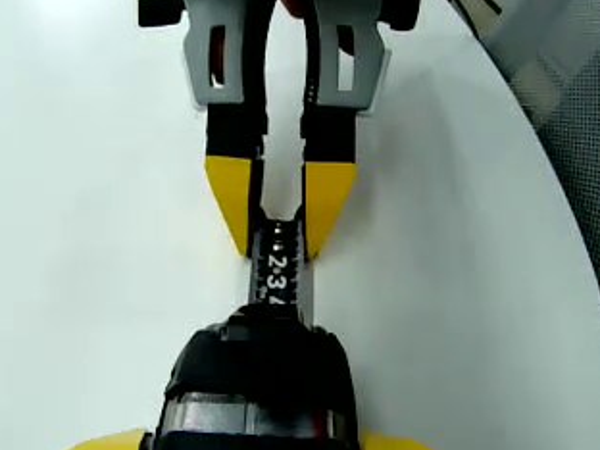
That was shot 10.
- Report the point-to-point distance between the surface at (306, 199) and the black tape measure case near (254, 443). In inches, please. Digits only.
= 4
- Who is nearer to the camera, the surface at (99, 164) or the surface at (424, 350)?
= surface at (424, 350)
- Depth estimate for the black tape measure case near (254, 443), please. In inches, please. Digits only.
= 3
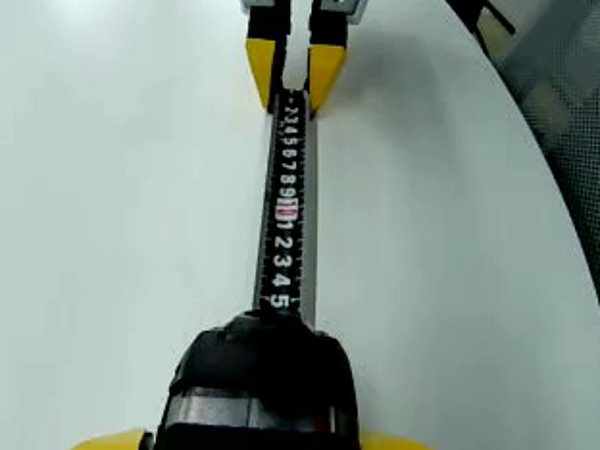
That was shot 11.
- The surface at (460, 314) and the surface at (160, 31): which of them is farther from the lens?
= surface at (160, 31)
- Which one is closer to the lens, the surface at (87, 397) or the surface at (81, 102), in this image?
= surface at (87, 397)
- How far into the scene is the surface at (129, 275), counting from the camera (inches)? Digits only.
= 7
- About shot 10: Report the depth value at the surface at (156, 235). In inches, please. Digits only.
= 8
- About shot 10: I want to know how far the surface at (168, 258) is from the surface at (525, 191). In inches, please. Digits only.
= 8
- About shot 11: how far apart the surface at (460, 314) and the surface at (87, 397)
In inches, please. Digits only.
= 7
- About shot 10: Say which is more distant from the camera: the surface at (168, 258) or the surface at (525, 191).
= surface at (525, 191)
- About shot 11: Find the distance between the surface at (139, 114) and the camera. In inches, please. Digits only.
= 11
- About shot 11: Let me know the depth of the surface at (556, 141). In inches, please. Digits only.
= 12
